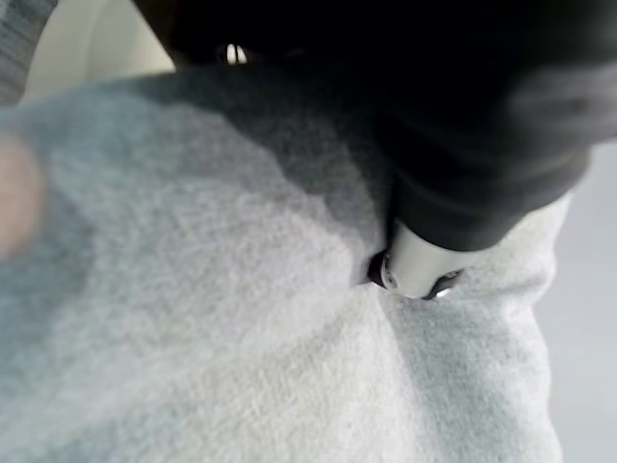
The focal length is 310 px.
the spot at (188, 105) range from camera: 7.5 centimeters
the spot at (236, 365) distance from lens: 8.1 centimeters
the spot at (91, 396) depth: 6.4 centimeters
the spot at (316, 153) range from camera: 8.3 centimeters
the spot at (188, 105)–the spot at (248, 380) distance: 7.1 centimeters
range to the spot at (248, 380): 8.1 centimeters
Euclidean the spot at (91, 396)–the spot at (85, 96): 6.6 centimeters
